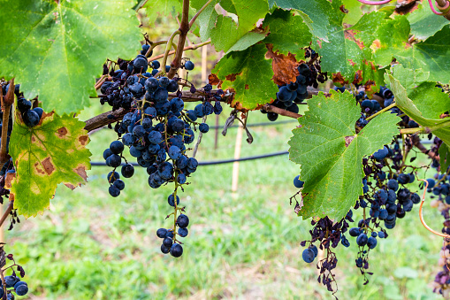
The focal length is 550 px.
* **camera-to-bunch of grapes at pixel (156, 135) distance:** 49.5 cm
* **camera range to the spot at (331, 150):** 54.9 cm
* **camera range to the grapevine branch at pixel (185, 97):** 54.5 cm
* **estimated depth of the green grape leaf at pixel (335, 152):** 55.1 cm
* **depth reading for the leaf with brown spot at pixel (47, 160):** 52.3 cm
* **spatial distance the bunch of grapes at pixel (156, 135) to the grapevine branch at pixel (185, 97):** 6.7 cm
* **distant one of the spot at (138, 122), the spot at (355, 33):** the spot at (355, 33)
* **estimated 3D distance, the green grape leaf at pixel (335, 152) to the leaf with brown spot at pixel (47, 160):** 28.2 cm
